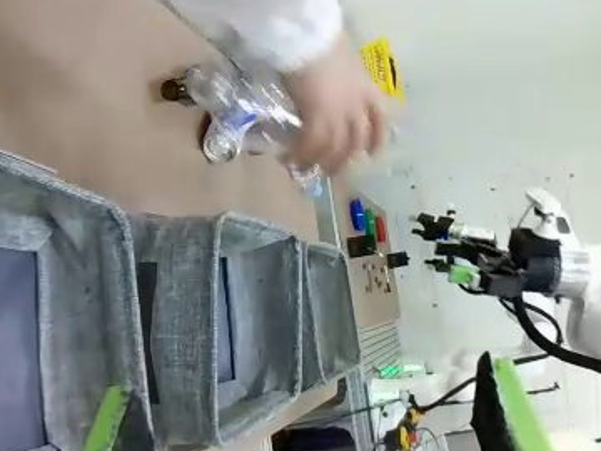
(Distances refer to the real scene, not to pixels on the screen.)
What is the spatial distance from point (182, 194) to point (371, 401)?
1.527 m

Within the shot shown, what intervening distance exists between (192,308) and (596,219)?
3.298 metres

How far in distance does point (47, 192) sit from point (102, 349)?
136mm

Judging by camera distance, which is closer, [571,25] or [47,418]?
[47,418]

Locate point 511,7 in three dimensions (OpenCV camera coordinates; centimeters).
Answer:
(102.3, -104.8, 267.6)

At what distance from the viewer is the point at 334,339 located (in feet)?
3.736

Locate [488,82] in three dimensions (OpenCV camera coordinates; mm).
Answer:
(1159, -876, 3541)

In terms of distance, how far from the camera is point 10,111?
456mm

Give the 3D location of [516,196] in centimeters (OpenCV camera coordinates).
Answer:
(129.3, -17.4, 346.4)

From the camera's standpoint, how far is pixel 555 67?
3372 mm

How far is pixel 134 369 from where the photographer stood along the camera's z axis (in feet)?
1.483

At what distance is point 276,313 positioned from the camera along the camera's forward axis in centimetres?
79.0

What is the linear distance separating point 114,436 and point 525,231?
0.801m

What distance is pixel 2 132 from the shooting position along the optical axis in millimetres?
442

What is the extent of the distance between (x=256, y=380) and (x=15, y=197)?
44.9 cm

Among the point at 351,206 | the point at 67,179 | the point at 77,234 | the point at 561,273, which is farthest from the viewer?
the point at 351,206

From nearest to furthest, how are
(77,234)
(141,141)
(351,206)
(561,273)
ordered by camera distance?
(77,234) → (141,141) → (561,273) → (351,206)

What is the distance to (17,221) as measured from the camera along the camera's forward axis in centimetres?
43.7

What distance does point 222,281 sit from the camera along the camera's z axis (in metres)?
0.778

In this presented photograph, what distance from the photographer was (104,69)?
23.76 inches

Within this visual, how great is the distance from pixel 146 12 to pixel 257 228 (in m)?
0.311

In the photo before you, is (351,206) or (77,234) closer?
(77,234)

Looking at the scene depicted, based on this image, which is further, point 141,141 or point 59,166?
point 141,141
